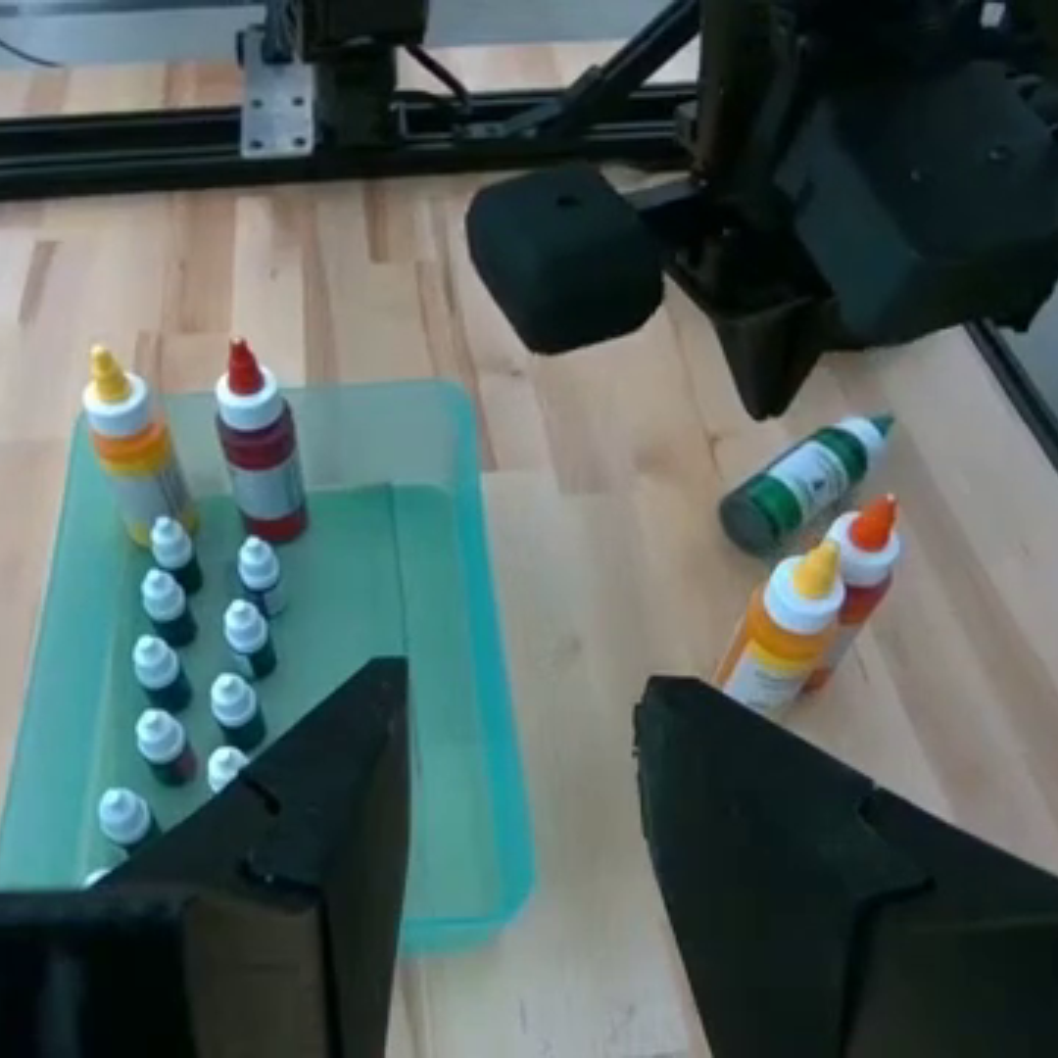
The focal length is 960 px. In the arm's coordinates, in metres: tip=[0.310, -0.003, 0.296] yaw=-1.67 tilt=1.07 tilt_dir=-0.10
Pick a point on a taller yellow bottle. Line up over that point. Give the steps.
Taller yellow bottle: at (121, 451)
Going straight down, the gripper lands: below the image
Error right in the image ≈ -0.159 m
Error up in the image ≈ 0.251 m
Image right, in the arm's axes = (cos(yaw), sin(yaw)) = (cos(-1.67), sin(-1.67)) = (-0.099, -0.995)
Image up, in the arm's axes = (-sin(yaw), cos(yaw)) = (0.995, -0.099)
Move = error right × image right + error up × image up = -0.159 × (-0.099, -0.995) + 0.251 × (0.995, -0.099) = (0.265, 0.133) m
Goal = tip + move = (0.310, -0.003) + (0.265, 0.133) = (0.575, 0.130) m
Length of the move = √(0.265² + 0.133²) = 0.297 m
Already lined up (within 0.02 m)? 0.297 ≥ 0.02, so no
